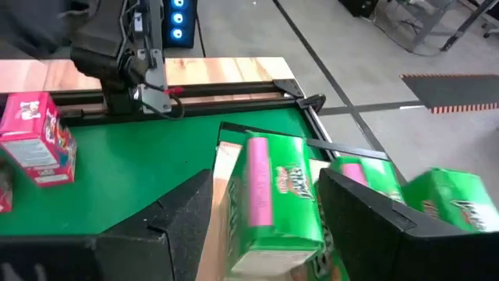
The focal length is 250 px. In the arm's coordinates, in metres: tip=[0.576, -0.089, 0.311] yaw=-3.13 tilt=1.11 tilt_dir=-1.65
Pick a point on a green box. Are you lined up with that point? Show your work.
Green box: pixel (272, 204)
Where the gripper would land, going straight down: (258, 210)
Offset right in the image ≈ 0.007 m
Offset up in the image ≈ 0.004 m
Image right, in the arm's axes = (cos(yaw), sin(yaw)) = (cos(-3.13), sin(-3.13)) = (-1.000, -0.012)
Image up, in the arm's axes = (-sin(yaw), cos(yaw)) = (0.012, -1.000)
Move = offset right × image right + offset up × image up = 0.007 × (-1.000, -0.012) + 0.004 × (0.012, -1.000) = (-0.007, -0.004) m
Target = tip + move = (0.576, -0.089) + (-0.007, -0.004) = (0.569, -0.093) m
Distance to move = √((-0.007)² + (-0.004)²) = 0.008 m
Lined up (within 0.02 m)? 0.008 < 0.02, so yes
